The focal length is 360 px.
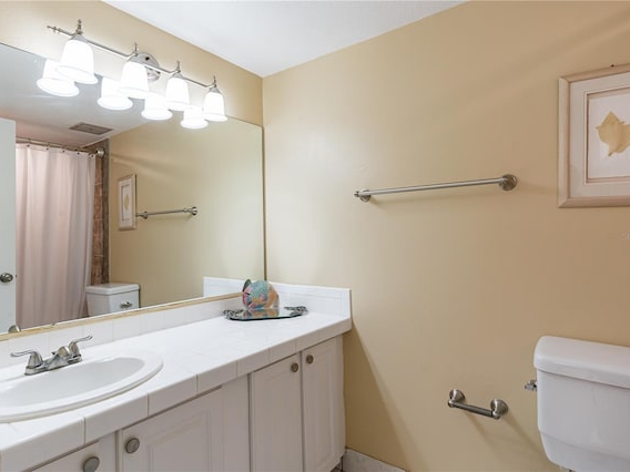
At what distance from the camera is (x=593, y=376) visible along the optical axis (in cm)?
107

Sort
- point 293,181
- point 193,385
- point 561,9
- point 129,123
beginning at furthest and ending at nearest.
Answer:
point 293,181
point 129,123
point 561,9
point 193,385

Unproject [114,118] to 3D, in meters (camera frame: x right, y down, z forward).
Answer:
(-0.86, -0.51, 1.53)

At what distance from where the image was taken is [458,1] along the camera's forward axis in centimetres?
150

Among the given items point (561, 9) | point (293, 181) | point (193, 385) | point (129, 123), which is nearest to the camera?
point (193, 385)

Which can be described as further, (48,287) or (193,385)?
(48,287)

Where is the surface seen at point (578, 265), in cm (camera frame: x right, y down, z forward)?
(93, 10, 129)

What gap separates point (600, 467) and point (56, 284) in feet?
6.30

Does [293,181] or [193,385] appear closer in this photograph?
[193,385]

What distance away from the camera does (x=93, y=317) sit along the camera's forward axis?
4.62ft

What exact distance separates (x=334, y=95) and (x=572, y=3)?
3.30ft

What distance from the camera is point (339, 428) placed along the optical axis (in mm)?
1798

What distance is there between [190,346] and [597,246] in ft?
4.98

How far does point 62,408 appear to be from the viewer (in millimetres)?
865

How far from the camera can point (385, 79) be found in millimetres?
1721

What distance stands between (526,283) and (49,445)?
1542mm

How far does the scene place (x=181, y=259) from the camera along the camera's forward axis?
180cm

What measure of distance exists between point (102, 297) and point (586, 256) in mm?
1839

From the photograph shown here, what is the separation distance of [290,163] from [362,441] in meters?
1.51

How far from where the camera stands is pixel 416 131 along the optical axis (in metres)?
1.63

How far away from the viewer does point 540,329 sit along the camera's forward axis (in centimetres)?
136

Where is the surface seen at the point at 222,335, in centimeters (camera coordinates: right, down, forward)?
(-40, 43, 155)

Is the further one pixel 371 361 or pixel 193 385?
pixel 371 361
